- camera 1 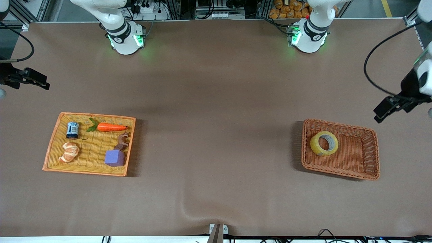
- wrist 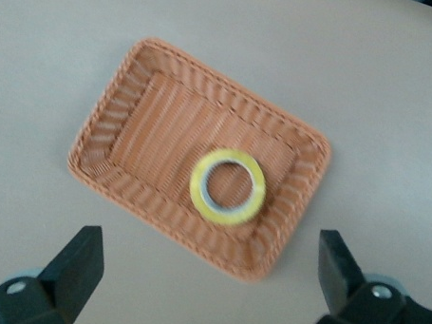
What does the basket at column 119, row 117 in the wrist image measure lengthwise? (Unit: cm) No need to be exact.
35 centimetres or so.
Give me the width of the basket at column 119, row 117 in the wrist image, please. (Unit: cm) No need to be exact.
Best guess: 24 centimetres.
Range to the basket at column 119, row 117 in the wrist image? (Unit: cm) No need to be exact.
60 centimetres or so.
